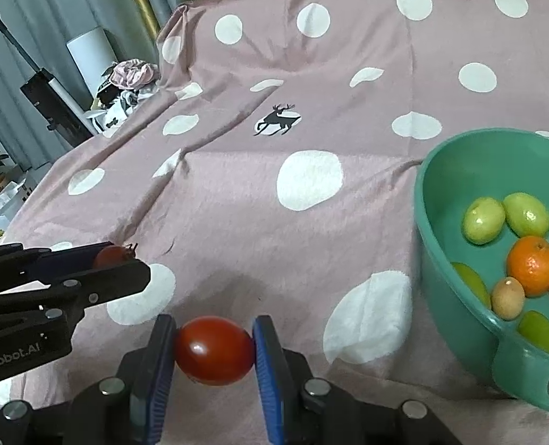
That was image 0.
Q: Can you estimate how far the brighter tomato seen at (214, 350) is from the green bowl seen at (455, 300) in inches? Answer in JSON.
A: {"value_in": 4.6}
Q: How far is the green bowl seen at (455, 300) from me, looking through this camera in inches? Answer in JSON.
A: {"value_in": 5.5}
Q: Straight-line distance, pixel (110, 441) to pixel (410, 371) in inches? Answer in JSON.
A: {"value_in": 6.2}
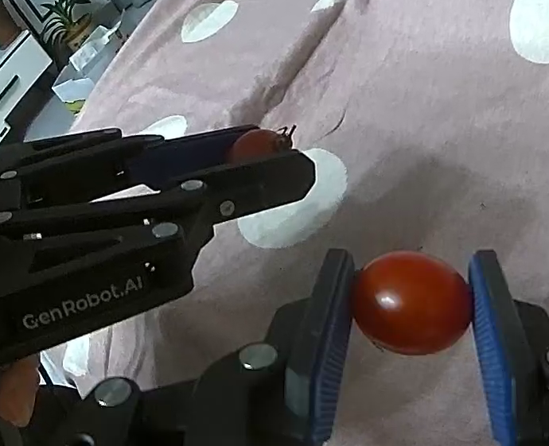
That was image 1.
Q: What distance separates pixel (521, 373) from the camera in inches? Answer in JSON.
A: {"value_in": 2.9}
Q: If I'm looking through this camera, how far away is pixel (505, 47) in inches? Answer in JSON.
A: {"value_in": 10.2}
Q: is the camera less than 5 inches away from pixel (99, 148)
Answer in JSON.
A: {"value": false}
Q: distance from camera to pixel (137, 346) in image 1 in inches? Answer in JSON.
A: {"value_in": 10.2}
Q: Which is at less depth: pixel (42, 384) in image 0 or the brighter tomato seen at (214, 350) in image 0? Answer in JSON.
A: {"value": "brighter tomato seen at (214, 350) in image 0"}
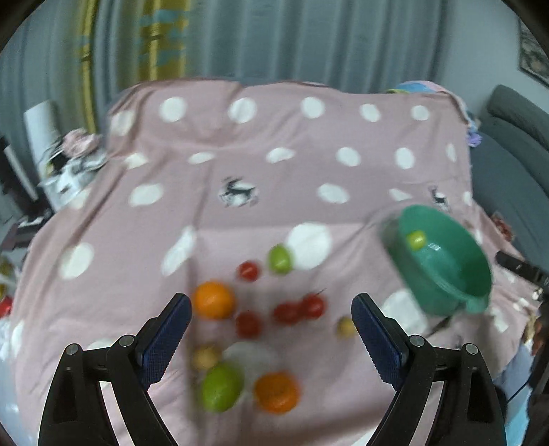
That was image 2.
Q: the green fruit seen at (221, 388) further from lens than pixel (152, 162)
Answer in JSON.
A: {"value": false}
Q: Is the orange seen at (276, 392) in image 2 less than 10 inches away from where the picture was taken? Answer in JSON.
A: {"value": true}
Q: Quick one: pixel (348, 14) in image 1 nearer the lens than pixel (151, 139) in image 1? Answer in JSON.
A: {"value": false}
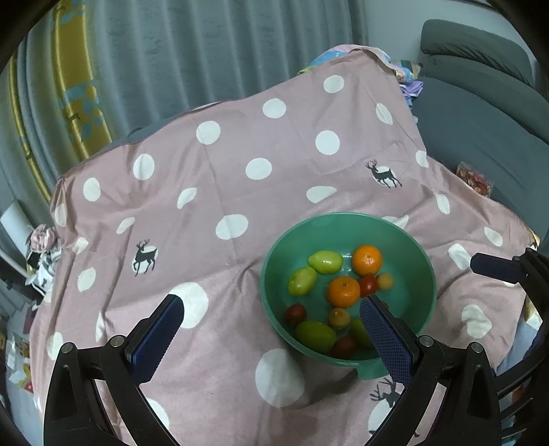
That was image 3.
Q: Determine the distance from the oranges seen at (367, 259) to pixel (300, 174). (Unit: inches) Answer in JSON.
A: {"value_in": 12.1}
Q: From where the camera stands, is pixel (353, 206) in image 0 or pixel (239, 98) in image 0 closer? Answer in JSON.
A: {"value": "pixel (353, 206) in image 0"}
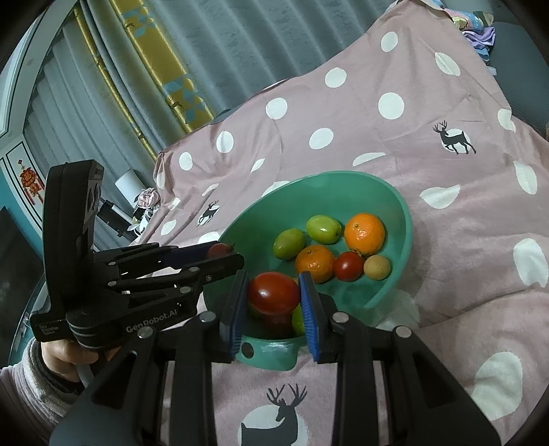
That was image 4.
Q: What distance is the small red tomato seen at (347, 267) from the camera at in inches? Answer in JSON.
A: {"value_in": 7.7}
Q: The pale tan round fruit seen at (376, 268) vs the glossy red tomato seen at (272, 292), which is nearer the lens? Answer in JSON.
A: {"value": "glossy red tomato"}
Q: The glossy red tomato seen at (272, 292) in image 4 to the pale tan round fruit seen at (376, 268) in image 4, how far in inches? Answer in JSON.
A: {"value_in": 4.9}
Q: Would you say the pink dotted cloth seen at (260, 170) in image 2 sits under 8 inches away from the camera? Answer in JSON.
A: {"value": false}
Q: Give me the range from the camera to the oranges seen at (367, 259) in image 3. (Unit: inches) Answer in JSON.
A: {"value_in": 10.6}
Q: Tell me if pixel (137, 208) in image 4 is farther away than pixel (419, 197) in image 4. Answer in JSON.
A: {"value": true}
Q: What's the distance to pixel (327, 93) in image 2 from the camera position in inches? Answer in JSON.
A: {"value_in": 22.6}
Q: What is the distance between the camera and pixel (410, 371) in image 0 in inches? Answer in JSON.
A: {"value_in": 6.3}
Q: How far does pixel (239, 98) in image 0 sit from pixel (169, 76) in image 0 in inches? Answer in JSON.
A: {"value_in": 9.3}
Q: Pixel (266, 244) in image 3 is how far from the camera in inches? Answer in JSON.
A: {"value_in": 14.4}
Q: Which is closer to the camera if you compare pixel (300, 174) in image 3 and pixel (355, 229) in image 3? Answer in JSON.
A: {"value": "pixel (355, 229) in image 3"}
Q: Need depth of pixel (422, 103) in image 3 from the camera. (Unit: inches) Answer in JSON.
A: {"value_in": 19.4}
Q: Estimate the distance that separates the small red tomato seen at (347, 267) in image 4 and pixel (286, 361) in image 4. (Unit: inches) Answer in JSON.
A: {"value_in": 4.6}
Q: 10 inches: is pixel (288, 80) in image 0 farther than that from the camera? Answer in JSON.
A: {"value": true}
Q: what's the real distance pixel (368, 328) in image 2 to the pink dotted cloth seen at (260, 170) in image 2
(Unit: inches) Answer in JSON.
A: {"value_in": 17.7}
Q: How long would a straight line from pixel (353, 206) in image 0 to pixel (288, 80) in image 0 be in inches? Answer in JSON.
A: {"value_in": 16.4}
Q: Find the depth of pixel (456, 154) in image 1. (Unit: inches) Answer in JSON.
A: {"value_in": 9.2}
